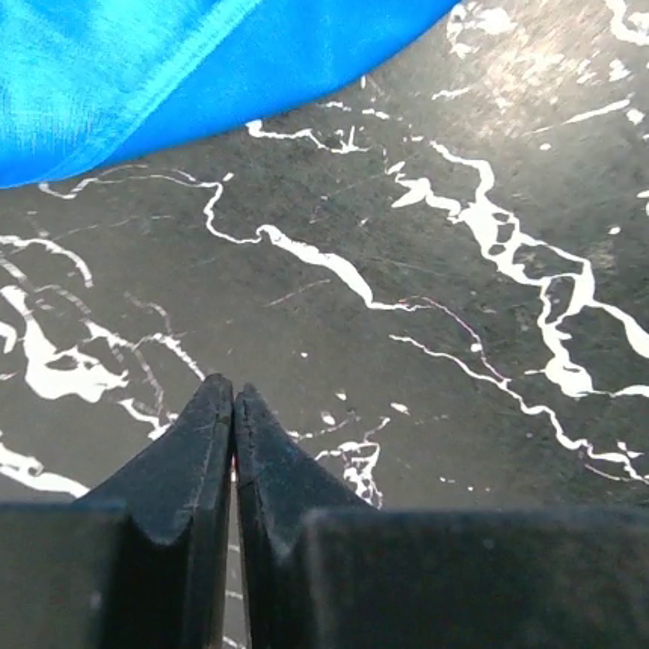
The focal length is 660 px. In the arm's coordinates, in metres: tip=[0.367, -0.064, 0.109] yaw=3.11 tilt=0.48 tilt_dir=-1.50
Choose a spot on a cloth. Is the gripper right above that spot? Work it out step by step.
Cloth: pixel (91, 52)
Spot straight below the gripper: (248, 260)
Gap right in the image ≈ -0.050 m
Gap up in the image ≈ 0.069 m
Image right, in the arm's axes = (cos(yaw), sin(yaw)) = (cos(3.11), sin(3.11)) = (-1.000, 0.032)
Image up, in the arm's axes = (-sin(yaw), cos(yaw)) = (-0.032, -1.000)
Move = gap right × image right + gap up × image up = -0.050 × (-1.000, 0.032) + 0.069 × (-0.032, -1.000) = (0.048, -0.071) m
Goal = tip + move = (0.367, -0.064) + (0.048, -0.071) = (0.415, -0.135) m
Length of the move = √(0.048² + (-0.071)²) = 0.086 m
Lined up (within 0.02 m)? 0.086 ≥ 0.02, so no
